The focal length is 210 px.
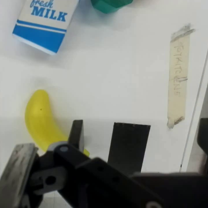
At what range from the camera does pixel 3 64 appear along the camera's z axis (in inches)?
8.74

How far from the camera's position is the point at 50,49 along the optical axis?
183 mm

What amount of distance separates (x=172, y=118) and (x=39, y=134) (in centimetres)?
17.4

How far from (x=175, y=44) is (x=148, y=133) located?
0.388 feet

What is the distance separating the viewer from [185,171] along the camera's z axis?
1.028 feet

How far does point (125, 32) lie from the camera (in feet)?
0.792

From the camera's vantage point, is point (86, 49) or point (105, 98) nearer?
point (86, 49)

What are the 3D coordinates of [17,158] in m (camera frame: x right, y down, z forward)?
(-0.042, 0.026, 0.102)

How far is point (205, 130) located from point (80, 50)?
152mm

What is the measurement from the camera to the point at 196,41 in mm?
262

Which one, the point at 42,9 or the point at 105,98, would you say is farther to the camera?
the point at 105,98

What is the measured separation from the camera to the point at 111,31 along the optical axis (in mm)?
238

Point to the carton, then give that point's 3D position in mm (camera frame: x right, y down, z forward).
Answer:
[43,25], at (-51, -65, 177)

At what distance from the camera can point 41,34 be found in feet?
0.586

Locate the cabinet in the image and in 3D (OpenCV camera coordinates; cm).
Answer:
(115, 72), at (1.4, -3.8, 25.2)

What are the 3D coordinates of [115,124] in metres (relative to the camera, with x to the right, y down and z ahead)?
(0.015, 0.026, 0.271)

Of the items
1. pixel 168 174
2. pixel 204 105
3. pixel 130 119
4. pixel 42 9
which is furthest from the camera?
pixel 204 105

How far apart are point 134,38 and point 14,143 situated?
0.613 feet

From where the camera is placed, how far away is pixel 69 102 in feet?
0.822
